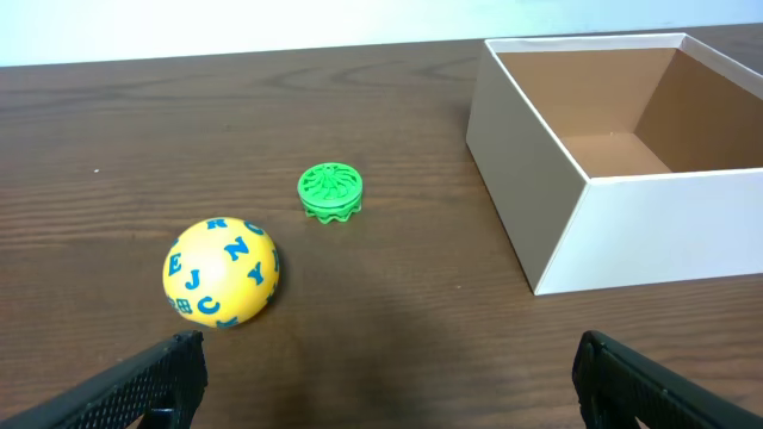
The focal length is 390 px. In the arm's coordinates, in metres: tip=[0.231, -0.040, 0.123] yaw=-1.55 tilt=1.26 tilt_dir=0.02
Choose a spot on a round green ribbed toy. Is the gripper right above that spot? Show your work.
Round green ribbed toy: at (329, 186)
Where the gripper would land: below the image
Gap right in the image ~ -0.042 m
Gap up in the image ~ 0.193 m
Image right, in the arm's axes = (cos(yaw), sin(yaw)) = (cos(-1.55), sin(-1.55)) = (0.021, -1.000)
Image up, in the arm's axes = (-sin(yaw), cos(yaw)) = (1.000, 0.021)
Move = gap right * image right + gap up * image up = -0.042 * (0.021, -1.000) + 0.193 * (1.000, 0.021) = (0.192, 0.046) m
Goal = tip + move = (0.231, -0.040) + (0.192, 0.046) = (0.423, 0.006) m
Distance to move = sqrt(0.192**2 + 0.046**2) = 0.197 m
Lined up (within 0.02 m)? 0.197 >= 0.02, so no
